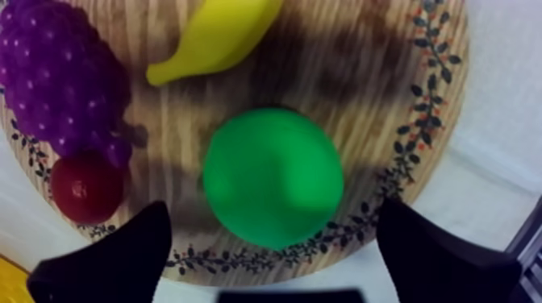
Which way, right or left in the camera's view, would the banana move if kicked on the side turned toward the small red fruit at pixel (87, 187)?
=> right
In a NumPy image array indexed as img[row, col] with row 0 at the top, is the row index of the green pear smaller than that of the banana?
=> no
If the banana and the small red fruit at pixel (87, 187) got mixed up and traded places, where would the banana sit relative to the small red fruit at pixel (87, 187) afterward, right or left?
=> left
